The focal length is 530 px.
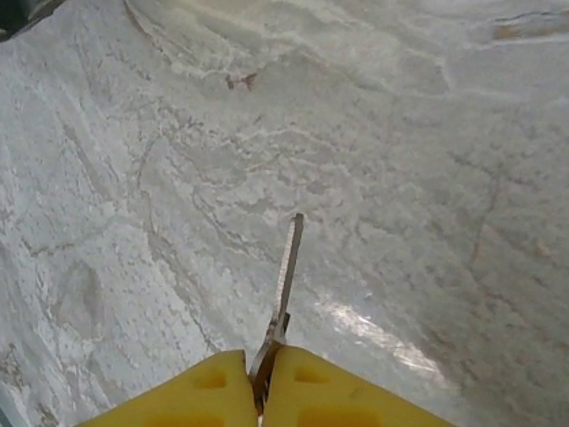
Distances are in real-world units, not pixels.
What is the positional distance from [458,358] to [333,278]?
33 millimetres

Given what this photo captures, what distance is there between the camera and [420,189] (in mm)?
114

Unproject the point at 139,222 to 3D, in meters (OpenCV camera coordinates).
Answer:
(-0.050, 0.003, 0.179)

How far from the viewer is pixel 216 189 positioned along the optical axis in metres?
0.154

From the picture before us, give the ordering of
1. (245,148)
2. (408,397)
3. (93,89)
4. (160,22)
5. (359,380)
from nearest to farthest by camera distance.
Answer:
(359,380) < (408,397) < (245,148) < (160,22) < (93,89)

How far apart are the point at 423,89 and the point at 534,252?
0.039 meters

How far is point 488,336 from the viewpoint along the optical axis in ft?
0.348

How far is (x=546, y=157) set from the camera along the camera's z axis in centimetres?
9.9

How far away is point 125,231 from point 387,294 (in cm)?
10.2

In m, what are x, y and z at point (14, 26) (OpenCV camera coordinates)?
(-0.054, -0.038, 0.101)

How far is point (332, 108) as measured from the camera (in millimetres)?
128

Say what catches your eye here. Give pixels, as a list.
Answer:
- key (288, 275)

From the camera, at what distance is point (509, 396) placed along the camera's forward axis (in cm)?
10.4

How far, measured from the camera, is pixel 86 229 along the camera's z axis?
0.201 m

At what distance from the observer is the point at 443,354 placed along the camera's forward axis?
0.367 feet

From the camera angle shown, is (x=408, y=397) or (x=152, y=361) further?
(x=152, y=361)

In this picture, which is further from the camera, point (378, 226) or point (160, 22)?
point (160, 22)

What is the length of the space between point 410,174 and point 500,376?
0.043 m
